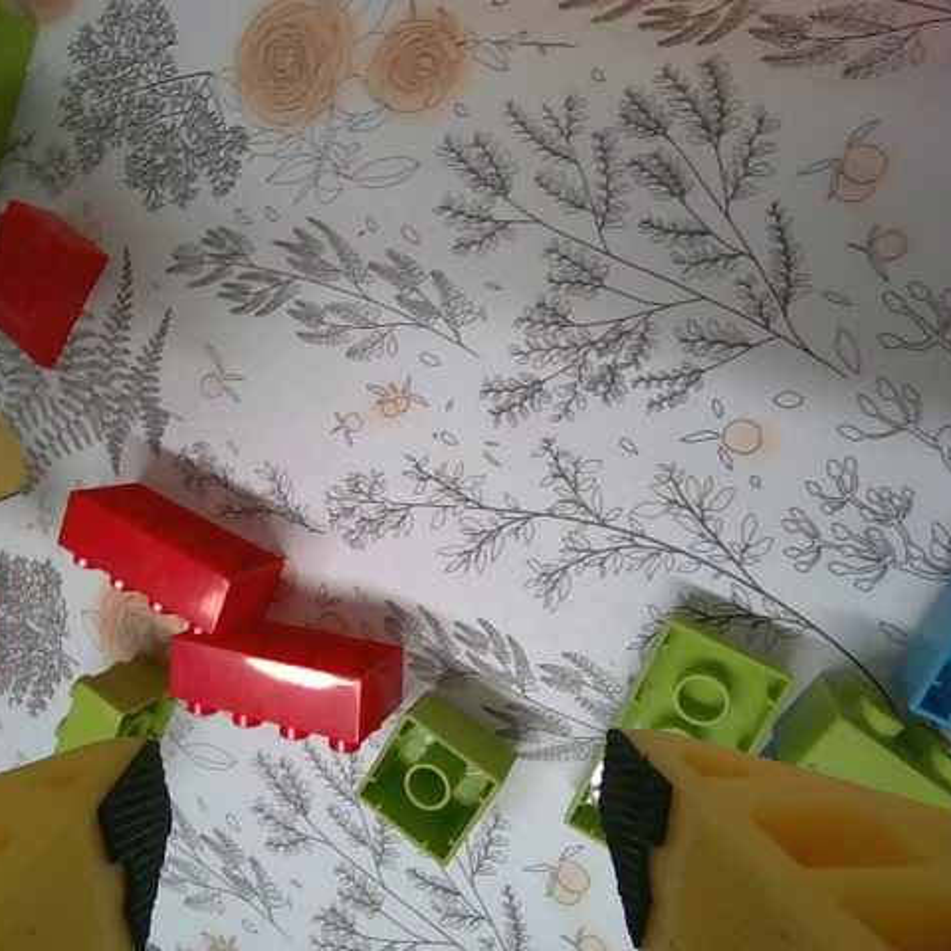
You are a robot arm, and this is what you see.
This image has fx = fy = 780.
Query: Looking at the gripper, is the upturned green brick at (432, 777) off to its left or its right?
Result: right
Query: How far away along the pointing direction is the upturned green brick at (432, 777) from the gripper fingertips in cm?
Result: 9.3 cm
